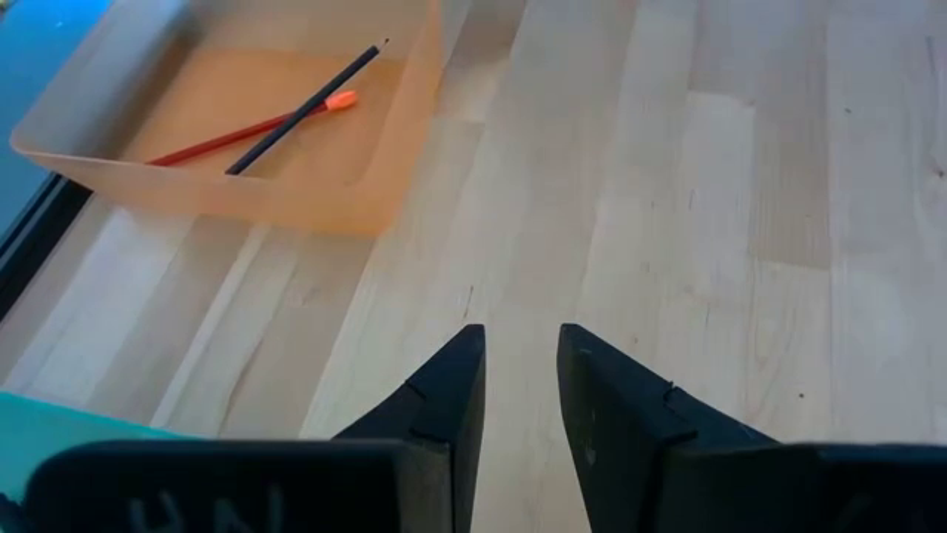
Does the right side of the frame lie nearer to the slim dark stick located at 298,117 than the left side does?
Answer:
no
Would the slim dark stick located at 298,117 sit on the right once the photo is rotated through 180 degrees?
Answer:
yes
